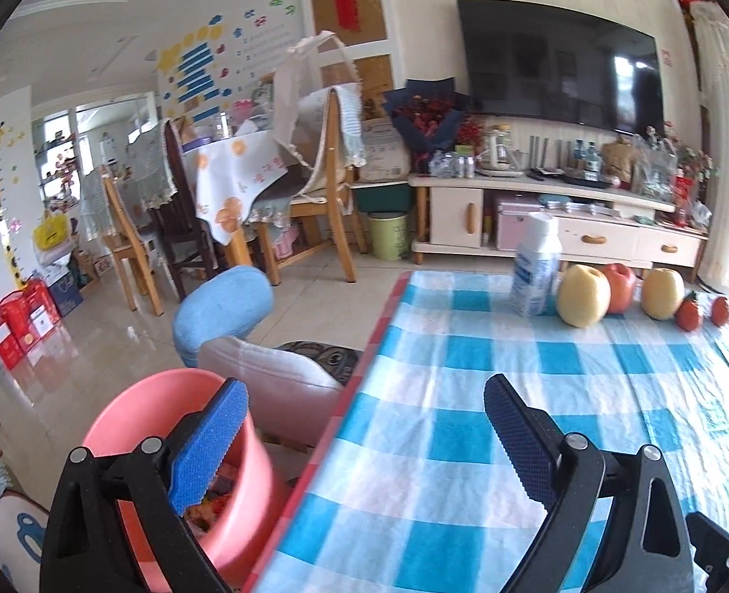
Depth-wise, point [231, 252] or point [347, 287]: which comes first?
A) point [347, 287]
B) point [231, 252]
B) point [231, 252]
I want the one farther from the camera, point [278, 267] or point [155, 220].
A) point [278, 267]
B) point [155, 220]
A) point [278, 267]
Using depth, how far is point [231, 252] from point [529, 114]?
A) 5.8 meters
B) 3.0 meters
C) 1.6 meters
C) 1.6 meters
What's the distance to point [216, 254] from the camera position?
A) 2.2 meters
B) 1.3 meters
B) 1.3 meters
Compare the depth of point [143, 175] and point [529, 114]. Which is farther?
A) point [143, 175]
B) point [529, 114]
B) point [529, 114]
